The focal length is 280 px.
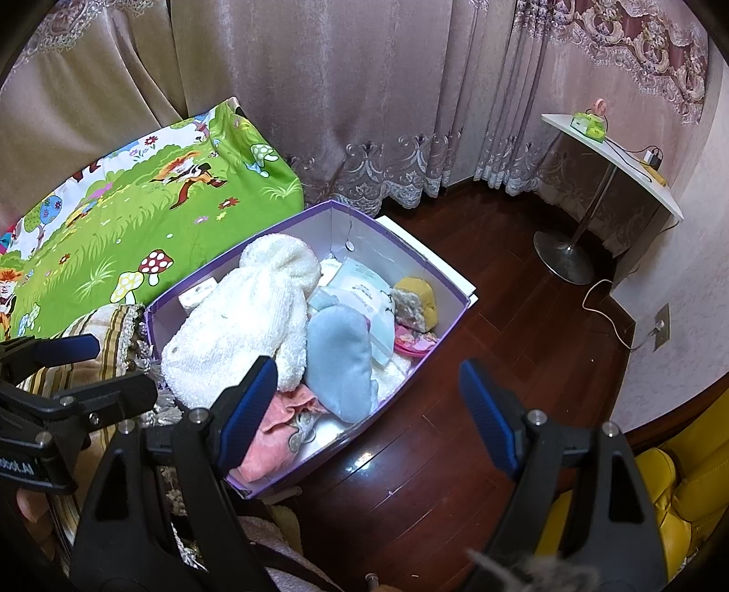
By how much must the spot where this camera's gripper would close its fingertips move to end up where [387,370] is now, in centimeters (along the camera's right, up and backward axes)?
(2.1, -6.4, -18.6)

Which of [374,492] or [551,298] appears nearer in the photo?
[374,492]

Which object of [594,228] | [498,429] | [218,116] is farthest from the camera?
[594,228]

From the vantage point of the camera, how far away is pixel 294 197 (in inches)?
16.02

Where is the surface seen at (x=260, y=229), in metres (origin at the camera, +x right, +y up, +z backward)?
(-0.147, 0.073, -0.358)

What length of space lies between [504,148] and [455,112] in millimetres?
519

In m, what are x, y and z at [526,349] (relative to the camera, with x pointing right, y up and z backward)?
(0.606, -0.255, -0.937)

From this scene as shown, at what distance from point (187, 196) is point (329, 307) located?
37.0 cm

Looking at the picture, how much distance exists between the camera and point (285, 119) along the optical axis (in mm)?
713

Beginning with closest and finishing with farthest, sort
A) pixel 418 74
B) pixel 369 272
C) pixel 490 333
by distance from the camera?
pixel 369 272 → pixel 418 74 → pixel 490 333

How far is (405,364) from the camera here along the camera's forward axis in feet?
1.098

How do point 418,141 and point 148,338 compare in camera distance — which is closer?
point 148,338

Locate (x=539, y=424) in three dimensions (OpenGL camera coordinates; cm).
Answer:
(5.4, -4.5, -6.9)

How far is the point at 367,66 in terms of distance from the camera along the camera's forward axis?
67.7cm

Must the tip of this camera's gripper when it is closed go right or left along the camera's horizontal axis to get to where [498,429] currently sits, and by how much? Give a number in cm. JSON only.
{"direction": "right", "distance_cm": 4.1}

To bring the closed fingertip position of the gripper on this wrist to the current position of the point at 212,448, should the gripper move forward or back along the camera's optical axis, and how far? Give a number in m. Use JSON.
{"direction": "back", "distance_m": 0.069}

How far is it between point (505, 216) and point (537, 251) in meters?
0.305

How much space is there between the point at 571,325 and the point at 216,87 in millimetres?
1590

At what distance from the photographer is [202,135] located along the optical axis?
58.6 centimetres

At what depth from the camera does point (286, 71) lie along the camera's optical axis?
1.923 feet

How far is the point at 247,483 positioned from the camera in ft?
0.610

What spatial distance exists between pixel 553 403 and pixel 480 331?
16.20 inches

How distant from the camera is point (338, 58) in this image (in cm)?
64.2

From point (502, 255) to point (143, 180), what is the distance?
56.29 inches

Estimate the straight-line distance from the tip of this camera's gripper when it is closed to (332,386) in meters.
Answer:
0.158

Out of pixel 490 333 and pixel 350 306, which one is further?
pixel 490 333

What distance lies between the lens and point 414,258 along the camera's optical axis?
34.3 centimetres
